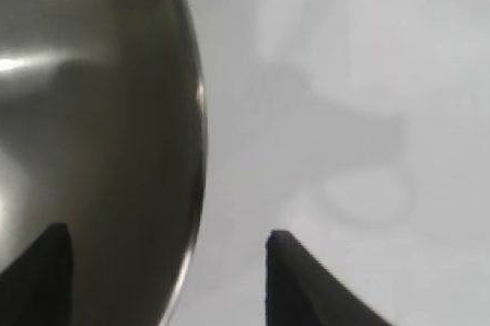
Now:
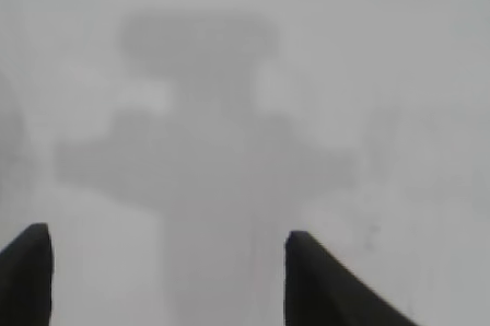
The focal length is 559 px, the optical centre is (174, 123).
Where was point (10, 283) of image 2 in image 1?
on the gripper
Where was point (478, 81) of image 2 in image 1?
out of view
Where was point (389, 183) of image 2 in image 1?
out of view
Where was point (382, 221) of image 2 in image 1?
out of view
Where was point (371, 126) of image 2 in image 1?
out of view
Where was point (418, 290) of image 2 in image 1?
out of view
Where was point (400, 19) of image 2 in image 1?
out of view
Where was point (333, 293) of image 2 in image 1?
on the gripper
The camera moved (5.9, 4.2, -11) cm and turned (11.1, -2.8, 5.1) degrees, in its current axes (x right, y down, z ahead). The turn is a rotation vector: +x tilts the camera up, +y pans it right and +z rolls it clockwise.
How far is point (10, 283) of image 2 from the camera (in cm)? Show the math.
Same point in image 1: it moves with the camera, so can't triangulate
Estimated depth ~ 9.2 cm
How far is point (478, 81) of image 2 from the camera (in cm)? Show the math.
Same point in image 1: out of view, so can't triangulate
Estimated depth ~ 31.1 cm
